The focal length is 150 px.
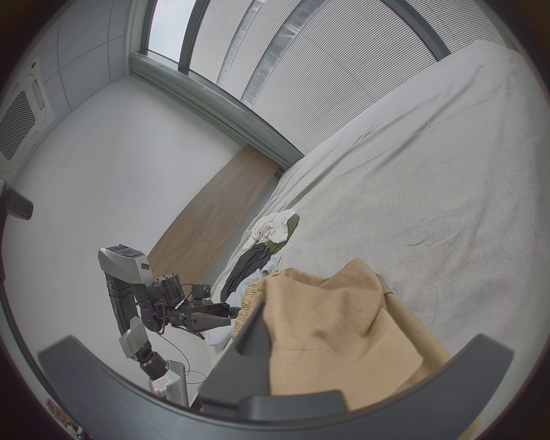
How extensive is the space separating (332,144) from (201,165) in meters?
1.049

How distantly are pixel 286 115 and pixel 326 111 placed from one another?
0.356m

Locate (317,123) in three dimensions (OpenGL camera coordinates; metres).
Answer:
(0.350, 0.789, -1.047)

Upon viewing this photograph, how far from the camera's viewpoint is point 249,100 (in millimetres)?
1125

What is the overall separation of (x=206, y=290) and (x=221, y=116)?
146.4 cm

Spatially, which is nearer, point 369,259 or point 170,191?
point 369,259

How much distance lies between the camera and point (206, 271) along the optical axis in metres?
0.920

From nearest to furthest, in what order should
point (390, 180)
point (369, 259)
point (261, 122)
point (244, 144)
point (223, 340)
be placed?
point (369, 259)
point (390, 180)
point (223, 340)
point (261, 122)
point (244, 144)

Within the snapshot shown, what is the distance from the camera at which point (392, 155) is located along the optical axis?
0.984 feet

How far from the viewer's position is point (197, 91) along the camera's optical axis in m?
0.994

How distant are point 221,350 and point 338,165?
0.790 metres

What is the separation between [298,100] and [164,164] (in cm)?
119.7

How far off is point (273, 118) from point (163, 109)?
1.150 m

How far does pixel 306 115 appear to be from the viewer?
1.036 metres

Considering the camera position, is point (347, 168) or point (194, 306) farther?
point (347, 168)

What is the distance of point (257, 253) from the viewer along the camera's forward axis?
586 millimetres

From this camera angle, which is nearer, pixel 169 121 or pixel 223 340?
pixel 223 340

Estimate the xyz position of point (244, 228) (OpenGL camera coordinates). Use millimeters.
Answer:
(-237, -62, -1152)

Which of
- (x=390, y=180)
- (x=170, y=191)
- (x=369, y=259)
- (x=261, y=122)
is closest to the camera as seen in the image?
(x=369, y=259)

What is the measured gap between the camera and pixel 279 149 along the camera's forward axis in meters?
1.272

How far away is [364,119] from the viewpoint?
61.0 centimetres

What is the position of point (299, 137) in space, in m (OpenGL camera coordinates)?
(0.228, 0.745, -1.223)

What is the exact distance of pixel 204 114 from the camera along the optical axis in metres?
1.226
